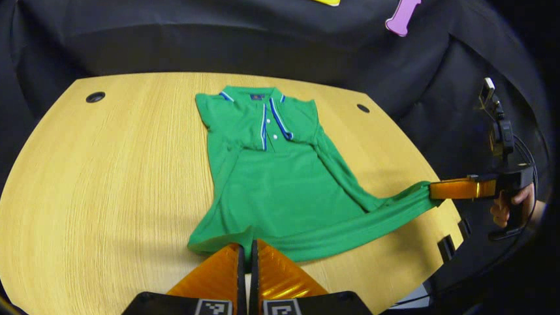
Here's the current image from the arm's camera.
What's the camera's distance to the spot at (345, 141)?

48.3 centimetres

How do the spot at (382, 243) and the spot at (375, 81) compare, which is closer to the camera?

The spot at (382, 243)

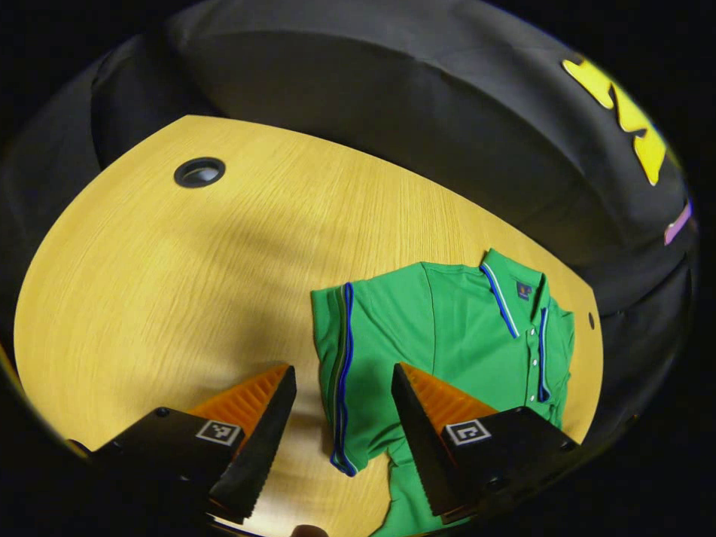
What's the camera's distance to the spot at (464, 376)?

16.5 centimetres

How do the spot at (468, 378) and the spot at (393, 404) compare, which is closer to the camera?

The spot at (393, 404)

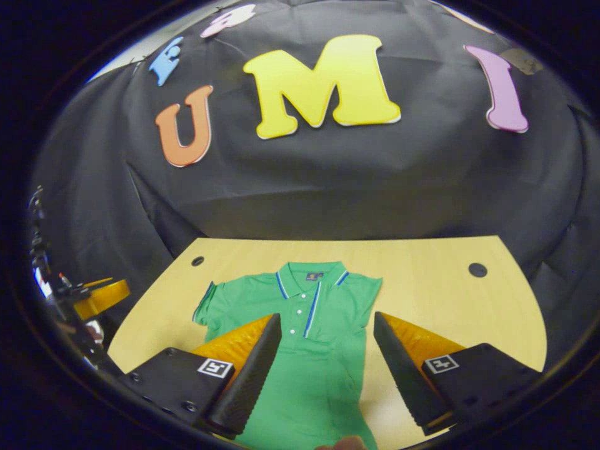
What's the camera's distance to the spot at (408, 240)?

50.0 centimetres

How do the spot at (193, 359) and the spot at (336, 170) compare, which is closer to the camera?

The spot at (193, 359)

